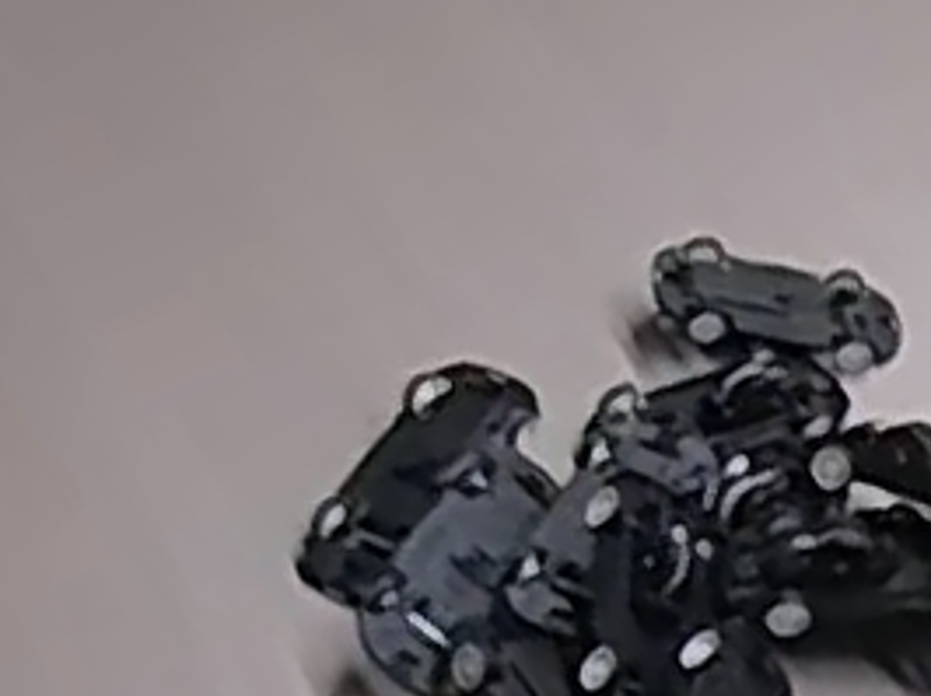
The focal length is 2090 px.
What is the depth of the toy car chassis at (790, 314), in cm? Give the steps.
Edge pixels: (649, 285), (901, 343)
True size ≈ 6.6 cm
Size in pixels = sqrt((901 - 649)^2 + (343 - 285)^2) = 259 px
Distance from the camera = focal length * true size / size in pixels = 2090 * 6.6 / 259 = 53.3 cm
